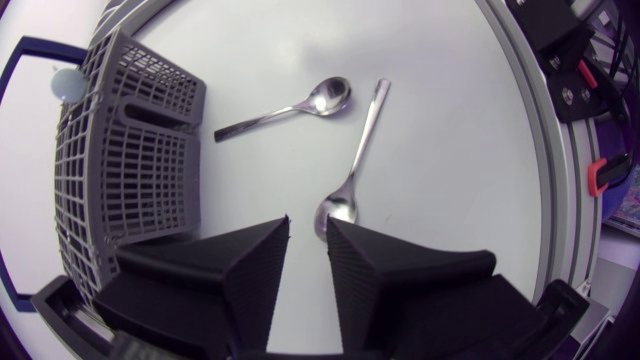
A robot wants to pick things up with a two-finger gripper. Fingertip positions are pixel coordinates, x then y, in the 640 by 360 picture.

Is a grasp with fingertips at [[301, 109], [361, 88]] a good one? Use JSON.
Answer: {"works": false, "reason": "slips"}

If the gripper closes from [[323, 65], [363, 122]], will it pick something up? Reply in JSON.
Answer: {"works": true}

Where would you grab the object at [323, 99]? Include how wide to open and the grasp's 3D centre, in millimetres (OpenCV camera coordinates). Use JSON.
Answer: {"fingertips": [[315, 75], [344, 126]], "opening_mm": 49, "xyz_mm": [15, -49, 171]}

